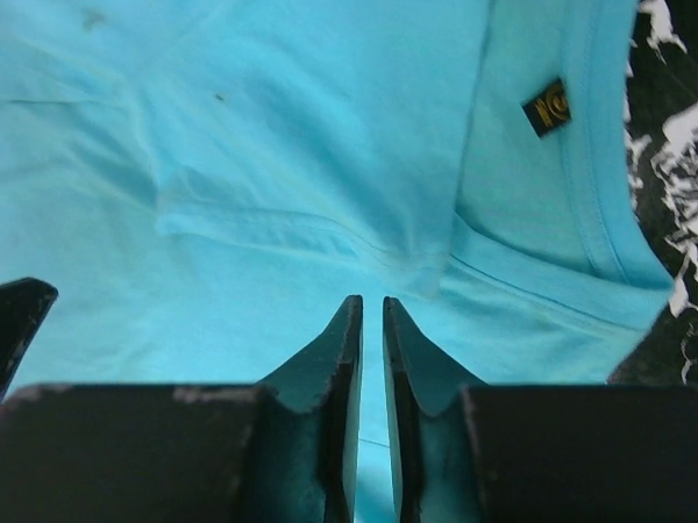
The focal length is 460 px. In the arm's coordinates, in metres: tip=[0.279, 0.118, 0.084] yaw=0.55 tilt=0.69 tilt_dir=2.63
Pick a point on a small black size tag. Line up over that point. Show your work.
Small black size tag: at (547, 110)
Where the gripper would land: (428, 252)
Error right in the picture ≈ 0.047 m
Error up in the picture ≈ 0.063 m
Picture right, in the arm's axes = (cos(yaw), sin(yaw)) = (cos(0.55), sin(0.55)) = (0.853, 0.523)
Picture up, in the arm's axes = (-sin(yaw), cos(yaw)) = (-0.523, 0.853)
Move = error right × picture right + error up × picture up = 0.047 × (0.853, 0.523) + 0.063 × (-0.523, 0.853) = (0.007, 0.078) m
Goal = tip + move = (0.279, 0.118) + (0.007, 0.078) = (0.286, 0.196) m
Distance to move = √(0.007² + 0.078²) = 0.078 m
Lined up already (within 0.02 m)? 0.078 ≥ 0.02, so no
